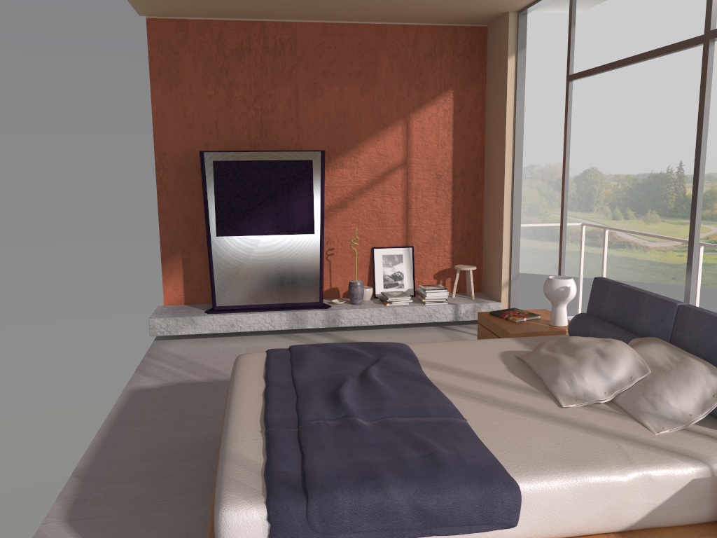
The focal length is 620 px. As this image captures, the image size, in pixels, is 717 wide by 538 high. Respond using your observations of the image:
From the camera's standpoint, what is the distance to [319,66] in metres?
6.39

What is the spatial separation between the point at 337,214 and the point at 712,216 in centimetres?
1787

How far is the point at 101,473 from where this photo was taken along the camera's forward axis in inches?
137

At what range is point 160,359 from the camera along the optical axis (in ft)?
18.3

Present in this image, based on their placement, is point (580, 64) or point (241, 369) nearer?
point (241, 369)

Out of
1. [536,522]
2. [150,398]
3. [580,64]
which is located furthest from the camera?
[580,64]

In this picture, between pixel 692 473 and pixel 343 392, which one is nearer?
pixel 692 473

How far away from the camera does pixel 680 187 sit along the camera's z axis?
2046 cm

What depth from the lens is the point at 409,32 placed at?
648 centimetres

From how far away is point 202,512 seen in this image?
10.1 feet

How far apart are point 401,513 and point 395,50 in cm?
537

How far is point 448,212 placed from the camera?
22.5ft

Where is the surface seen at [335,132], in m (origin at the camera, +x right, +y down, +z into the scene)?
(-0.25, -1.44, 6.52)

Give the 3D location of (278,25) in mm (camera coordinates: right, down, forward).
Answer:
(-809, -2455, 6265)

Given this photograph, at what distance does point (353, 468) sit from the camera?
88.9 inches

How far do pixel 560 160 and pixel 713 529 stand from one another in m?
21.3

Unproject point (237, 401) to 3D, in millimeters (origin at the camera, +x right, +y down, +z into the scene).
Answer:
(-589, 643, 3009)

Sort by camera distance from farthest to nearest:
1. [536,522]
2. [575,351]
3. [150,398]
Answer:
[150,398]
[575,351]
[536,522]

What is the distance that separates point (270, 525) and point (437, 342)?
6.82 feet

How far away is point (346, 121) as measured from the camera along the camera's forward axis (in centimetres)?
652

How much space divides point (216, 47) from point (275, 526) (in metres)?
5.28

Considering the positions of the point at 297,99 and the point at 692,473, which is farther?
the point at 297,99

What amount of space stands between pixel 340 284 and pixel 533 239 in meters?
17.8
